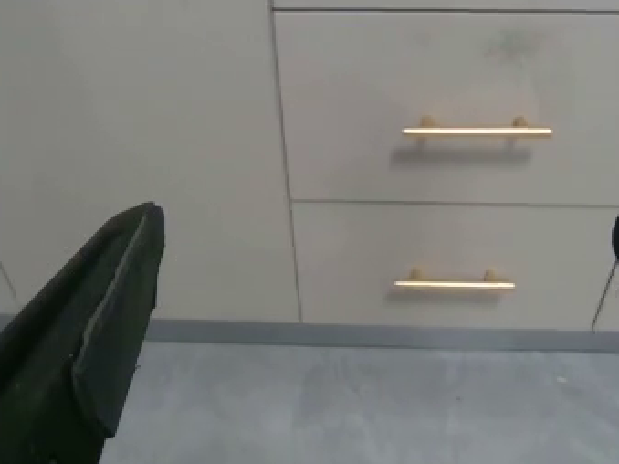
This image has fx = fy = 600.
### How far does the camera sit from the spot at x=386, y=271?
approximately 74.8 cm

### How far is the spot at x=31, y=2 from where the picture was taken?
approximately 57.7 cm

### How far into the scene is the spot at x=267, y=190, counting from the camera?
approximately 68.5 cm

### Between the spot at x=395, y=4 and the spot at x=464, y=238, which is nearer the lens?
the spot at x=395, y=4

### closer one? the spot at x=192, y=13 / the spot at x=590, y=384
the spot at x=192, y=13

